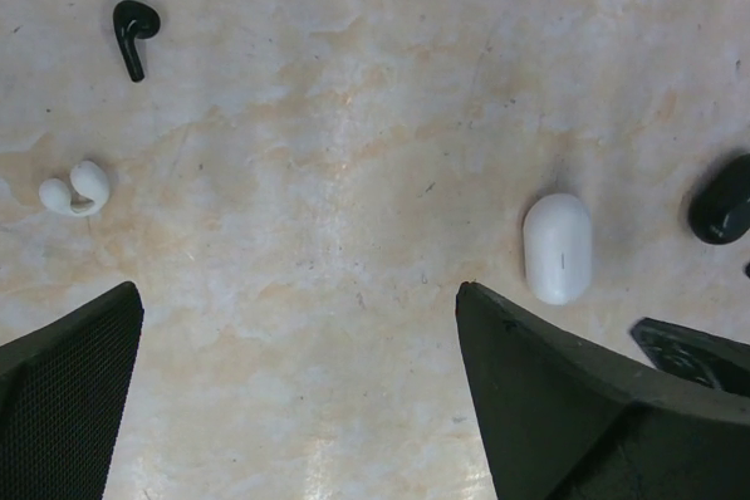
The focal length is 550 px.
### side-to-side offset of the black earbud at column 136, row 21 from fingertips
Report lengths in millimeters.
My estimate is 65 mm left.

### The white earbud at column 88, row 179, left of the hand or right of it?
Pretty sure it's left.

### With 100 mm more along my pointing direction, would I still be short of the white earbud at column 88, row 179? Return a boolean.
False

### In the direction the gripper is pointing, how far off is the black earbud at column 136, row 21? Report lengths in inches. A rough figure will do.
Approximately 5 in.

